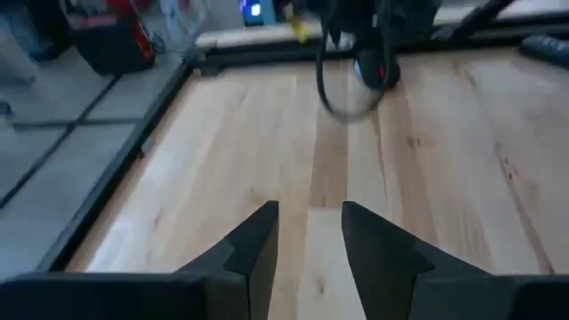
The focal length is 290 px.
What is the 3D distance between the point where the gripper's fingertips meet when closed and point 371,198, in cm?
23.1

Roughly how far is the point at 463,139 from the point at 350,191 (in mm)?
161

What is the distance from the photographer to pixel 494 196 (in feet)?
0.981

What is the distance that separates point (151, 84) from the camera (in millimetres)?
2211

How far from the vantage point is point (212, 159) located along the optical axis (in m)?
0.413

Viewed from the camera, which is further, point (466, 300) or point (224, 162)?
point (224, 162)

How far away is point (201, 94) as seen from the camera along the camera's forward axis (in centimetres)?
53.7

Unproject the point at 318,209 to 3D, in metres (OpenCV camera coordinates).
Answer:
(0.036, 0.053, 0.326)

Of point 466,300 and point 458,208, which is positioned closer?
point 466,300

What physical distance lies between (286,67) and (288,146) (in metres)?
0.217

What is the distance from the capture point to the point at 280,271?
285mm

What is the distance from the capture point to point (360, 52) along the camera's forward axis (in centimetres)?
48.7

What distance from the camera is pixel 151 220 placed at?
1.175 feet

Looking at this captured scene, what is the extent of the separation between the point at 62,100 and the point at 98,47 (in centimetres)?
52.9

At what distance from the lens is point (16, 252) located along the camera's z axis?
53.19 inches

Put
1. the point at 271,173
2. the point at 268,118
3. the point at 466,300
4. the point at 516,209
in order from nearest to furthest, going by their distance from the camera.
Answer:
the point at 466,300 → the point at 516,209 → the point at 271,173 → the point at 268,118

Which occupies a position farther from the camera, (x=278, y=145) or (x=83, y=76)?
(x=83, y=76)

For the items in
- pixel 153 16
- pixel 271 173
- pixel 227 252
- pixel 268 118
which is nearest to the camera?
pixel 227 252

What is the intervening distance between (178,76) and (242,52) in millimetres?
141

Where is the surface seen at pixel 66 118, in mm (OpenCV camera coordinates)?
(-1630, -326, 2109)

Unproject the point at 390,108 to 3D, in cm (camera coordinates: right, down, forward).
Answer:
(15.2, -7.8, 41.9)

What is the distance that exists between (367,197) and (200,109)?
0.330 metres

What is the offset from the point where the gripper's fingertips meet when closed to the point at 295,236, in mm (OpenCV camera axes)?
(-1, 60, 199)

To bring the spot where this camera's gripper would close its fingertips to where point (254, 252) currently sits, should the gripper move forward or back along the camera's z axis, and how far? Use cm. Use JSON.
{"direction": "back", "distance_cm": 4.4}

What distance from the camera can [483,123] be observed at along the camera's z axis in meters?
0.369

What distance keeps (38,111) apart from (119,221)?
103.51 inches

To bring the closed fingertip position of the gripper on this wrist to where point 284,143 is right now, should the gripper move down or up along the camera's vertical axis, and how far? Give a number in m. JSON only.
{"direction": "up", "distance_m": 0.046}
